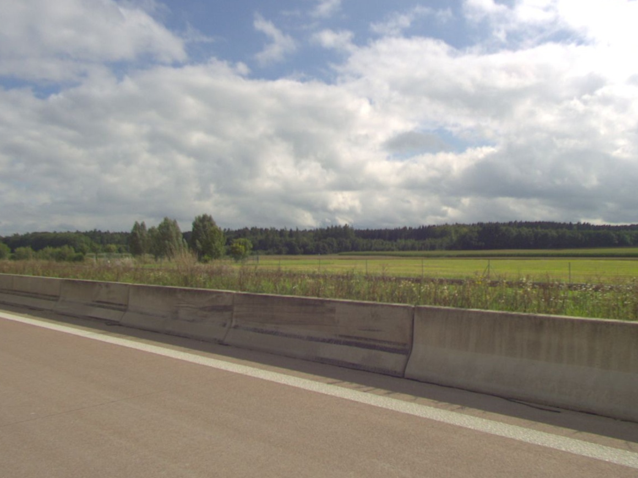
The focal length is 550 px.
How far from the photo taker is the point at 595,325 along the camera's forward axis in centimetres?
491

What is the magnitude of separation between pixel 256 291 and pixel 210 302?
3.29ft

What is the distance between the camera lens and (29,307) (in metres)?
14.7

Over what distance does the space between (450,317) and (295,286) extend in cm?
343

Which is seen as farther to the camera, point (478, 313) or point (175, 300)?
point (175, 300)

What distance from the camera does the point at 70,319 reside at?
1235 centimetres

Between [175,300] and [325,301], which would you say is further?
[175,300]

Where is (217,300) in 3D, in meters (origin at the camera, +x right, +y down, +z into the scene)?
(-1.64, 0.97, 9.10)

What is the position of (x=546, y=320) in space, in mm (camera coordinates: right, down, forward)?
(2224, 781, 5246)

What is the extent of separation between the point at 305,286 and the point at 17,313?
29.1ft

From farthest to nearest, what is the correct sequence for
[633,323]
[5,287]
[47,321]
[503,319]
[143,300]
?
1. [5,287]
2. [47,321]
3. [143,300]
4. [503,319]
5. [633,323]

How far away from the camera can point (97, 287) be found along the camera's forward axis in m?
12.3

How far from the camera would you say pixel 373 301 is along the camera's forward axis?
726 cm

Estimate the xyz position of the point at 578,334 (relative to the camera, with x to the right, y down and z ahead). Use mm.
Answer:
(2431, 872, 5013)

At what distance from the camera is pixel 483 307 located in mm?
5936

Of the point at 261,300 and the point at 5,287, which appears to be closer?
the point at 261,300

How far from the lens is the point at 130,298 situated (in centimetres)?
1111

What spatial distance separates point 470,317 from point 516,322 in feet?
1.73

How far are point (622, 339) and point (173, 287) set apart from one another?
7679 millimetres

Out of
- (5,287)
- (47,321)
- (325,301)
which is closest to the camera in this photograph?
(325,301)

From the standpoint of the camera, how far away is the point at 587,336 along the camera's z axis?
496 cm

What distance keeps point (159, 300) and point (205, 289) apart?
1.14 metres

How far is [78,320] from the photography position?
12.2m
